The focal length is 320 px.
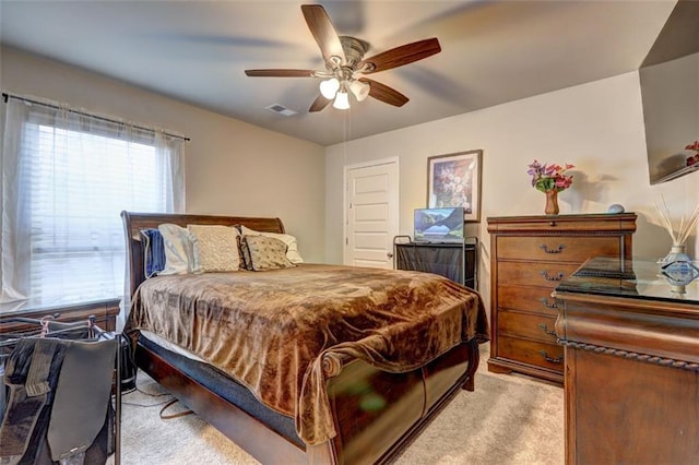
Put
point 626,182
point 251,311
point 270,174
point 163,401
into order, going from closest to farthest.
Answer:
point 251,311 → point 163,401 → point 626,182 → point 270,174

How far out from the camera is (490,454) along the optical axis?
1.70m

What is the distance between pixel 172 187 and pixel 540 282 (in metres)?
3.57

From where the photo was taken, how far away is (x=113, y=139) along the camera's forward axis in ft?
9.45

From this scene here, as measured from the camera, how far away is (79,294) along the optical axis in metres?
2.66

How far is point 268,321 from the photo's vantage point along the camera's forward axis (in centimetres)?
145

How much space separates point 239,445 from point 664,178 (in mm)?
3397

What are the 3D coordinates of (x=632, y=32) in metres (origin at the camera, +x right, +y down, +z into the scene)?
(1.96, -1.38, 2.18)

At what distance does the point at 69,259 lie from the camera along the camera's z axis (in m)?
2.62

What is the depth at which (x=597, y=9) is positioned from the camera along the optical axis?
1958 millimetres

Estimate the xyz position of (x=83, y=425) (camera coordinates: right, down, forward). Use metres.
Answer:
(-1.12, 0.81, 1.32)

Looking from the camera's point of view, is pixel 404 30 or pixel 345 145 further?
pixel 345 145

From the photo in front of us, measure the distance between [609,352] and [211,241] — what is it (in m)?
2.91

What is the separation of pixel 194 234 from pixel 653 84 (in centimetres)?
403

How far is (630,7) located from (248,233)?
11.6ft

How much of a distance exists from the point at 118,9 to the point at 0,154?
4.74ft

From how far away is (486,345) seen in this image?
11.4 feet

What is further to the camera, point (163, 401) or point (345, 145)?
point (345, 145)

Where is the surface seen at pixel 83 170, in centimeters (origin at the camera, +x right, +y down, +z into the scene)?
(-227, -53, 269)

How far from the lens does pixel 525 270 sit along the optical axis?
104 inches

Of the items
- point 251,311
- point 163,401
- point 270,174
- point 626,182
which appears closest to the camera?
point 251,311

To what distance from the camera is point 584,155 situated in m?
2.98

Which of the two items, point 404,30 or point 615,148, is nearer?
point 404,30
